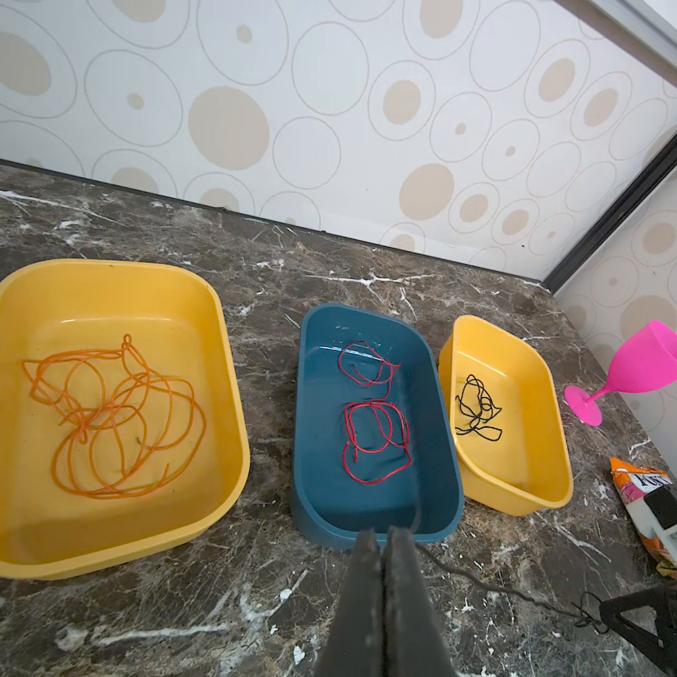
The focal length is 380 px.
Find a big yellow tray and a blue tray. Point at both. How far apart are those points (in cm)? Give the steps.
Big yellow tray: at (26, 530), depth ≈ 26.3 cm
Blue tray: at (417, 501), depth ≈ 40.0 cm
Offset in the image plane ≈ 28.7 cm
Depth offset = 40.0 − 26.3 = 13.7 cm
Total distance = √(offset in the image plane² + depth offset²) = √(28.7² + 13.7²) = 31.8 cm
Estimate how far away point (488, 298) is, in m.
0.736
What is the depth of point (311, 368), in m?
0.451
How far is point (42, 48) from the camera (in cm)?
41.6
